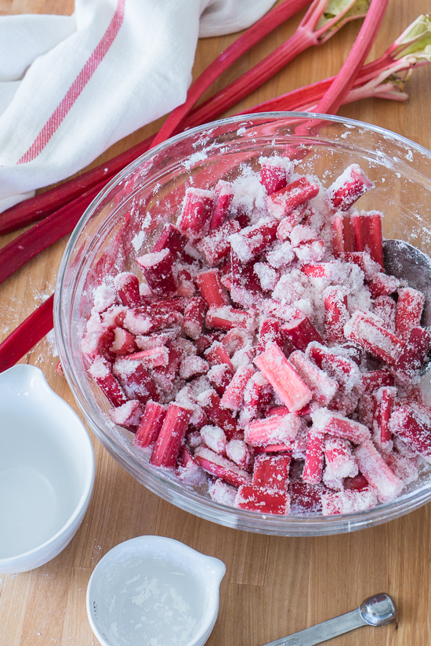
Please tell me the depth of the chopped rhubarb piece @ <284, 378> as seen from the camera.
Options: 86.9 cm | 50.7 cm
50.7 cm
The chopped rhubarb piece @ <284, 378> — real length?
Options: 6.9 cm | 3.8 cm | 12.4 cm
3.8 cm
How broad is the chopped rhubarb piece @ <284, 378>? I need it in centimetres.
1.6 cm.
